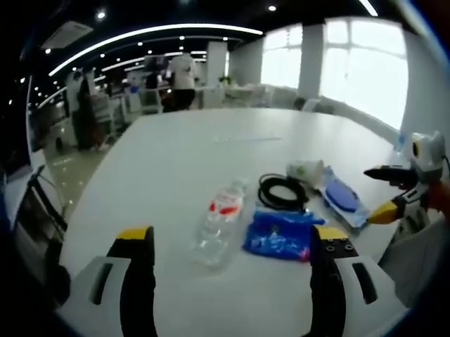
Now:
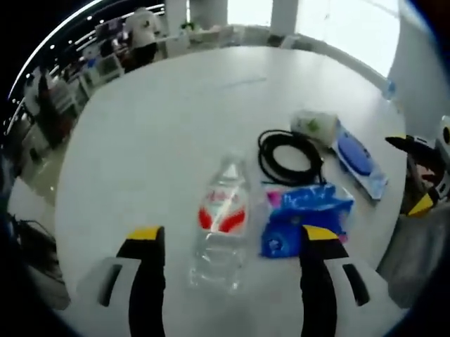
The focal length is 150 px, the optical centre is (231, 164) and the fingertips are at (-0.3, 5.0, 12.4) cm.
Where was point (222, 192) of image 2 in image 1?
[228, 195]
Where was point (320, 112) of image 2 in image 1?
[307, 160]
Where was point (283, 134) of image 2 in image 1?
[279, 178]
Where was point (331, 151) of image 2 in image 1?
[317, 192]
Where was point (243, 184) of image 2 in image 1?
[243, 197]
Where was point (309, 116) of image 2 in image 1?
[299, 163]
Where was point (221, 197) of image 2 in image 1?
[227, 198]
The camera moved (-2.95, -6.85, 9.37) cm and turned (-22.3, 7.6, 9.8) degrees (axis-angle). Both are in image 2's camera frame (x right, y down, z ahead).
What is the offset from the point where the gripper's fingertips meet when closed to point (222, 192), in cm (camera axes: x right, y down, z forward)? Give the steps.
In image 1: (228, 195)
Lens distortion: small
Corrected for the turn = (228, 195) rotated by (22.3, -7.6, -9.8) degrees = (208, 138)
Parallax in y = 138 − 192 = -54 px
Pixels from centre = 138 − 164 = -26 px
Depth = (focal length × move down − pixels from centre × move ahead) ÷ parallax = (150 × (-6.85) − (-26) × 9.37) ÷ (-54) = (-1027.5 − (-243.62)) ÷ (-54) = -783.88 ÷ (-54) = 14.5 cm
Right of the camera = (x − centre x) × depth ÷ focal length = (222 − 231) × 14.5 ÷ 150 = -0.9 cm
Down from the camera = (y − centre y) × depth ÷ focal length = (192 − 164) × 14.5 ÷ 150 = 2.7 cm
Offset = (right, down, depth) − fingertips = (-0.9, 2.7, 14.5) − (-0.3, 5.0, 12.4) = (-0.6, -2.3, 2.1) cm
Between the fingers? no
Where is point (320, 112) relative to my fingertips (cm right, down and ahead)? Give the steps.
In image 1: (307, 160)
Lens distortion: too large to triangulate
Estimated depth ≈ 20.7 cm
Right of the camera ≈ 15.0 cm
Down from the camera ≈ -8.8 cm
Offset = (right, down, depth) − fingertips = (15.0, -8.8, 20.7) − (-0.3, 5.0, 12.4) = (15.3, -13.8, 8.3) cm
Between the fingers? no
